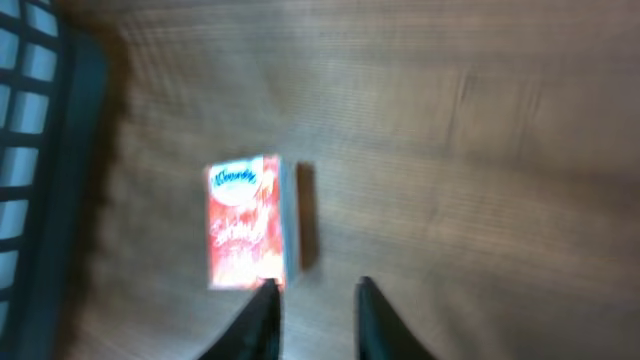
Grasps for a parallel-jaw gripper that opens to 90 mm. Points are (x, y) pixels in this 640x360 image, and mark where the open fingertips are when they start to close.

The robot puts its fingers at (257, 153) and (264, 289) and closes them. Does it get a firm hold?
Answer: Yes

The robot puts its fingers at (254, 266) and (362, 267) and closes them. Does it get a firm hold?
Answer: No

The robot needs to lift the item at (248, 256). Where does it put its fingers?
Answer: [[208, 224], [327, 223]]

